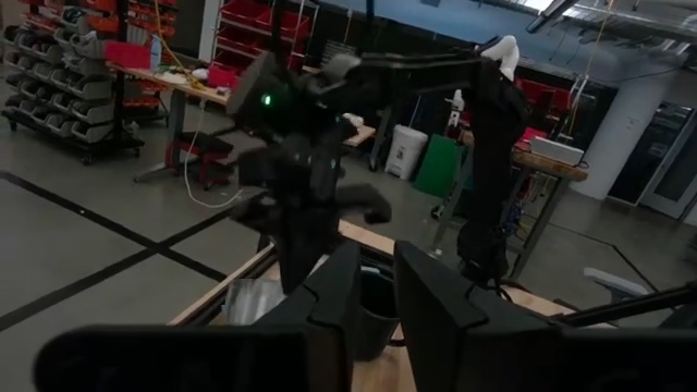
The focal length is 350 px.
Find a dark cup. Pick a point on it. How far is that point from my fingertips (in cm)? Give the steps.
Where the fingertips would meet: pixel (383, 261), depth: about 11.0 cm
Dark cup: pixel (378, 320), depth: about 46.3 cm
Ahead = object depth - fingertip depth = 46.3 - 11.0 = 35.3 cm
Right of the fingertips: about 2.6 cm
Down from the fingertips: about 14.0 cm
Straight-line distance = sqrt(ahead^2 + right^2 + down^2) = sqrt(35.3^2 + 2.6^2 + 14.0^2) = 38.1 cm
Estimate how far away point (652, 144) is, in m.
4.97
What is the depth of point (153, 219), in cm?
227.3
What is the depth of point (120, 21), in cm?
252.8
